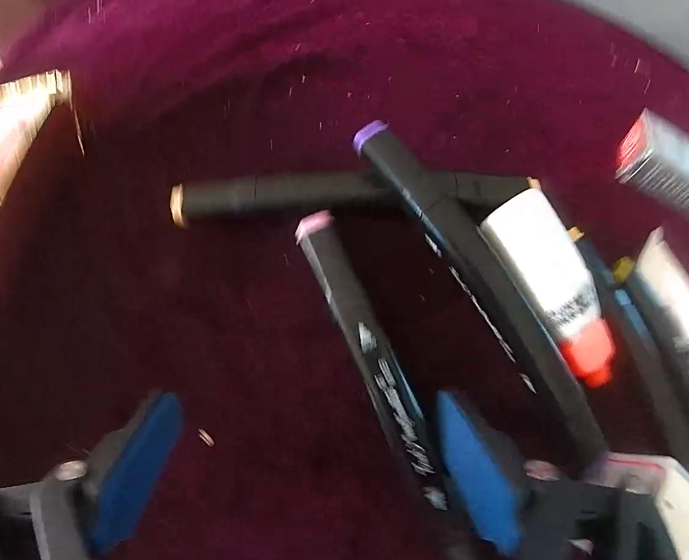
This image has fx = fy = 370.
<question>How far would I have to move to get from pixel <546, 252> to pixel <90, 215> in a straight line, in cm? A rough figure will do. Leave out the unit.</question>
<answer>20</answer>
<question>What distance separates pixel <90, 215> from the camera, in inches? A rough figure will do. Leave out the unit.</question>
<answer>6</answer>
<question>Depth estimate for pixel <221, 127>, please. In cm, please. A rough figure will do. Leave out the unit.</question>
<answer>16</answer>
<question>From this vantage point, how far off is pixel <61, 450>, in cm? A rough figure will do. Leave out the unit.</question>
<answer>12</answer>
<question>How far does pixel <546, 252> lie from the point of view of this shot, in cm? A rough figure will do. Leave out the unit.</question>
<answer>11</answer>
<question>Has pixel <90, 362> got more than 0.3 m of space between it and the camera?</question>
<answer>Nope.</answer>
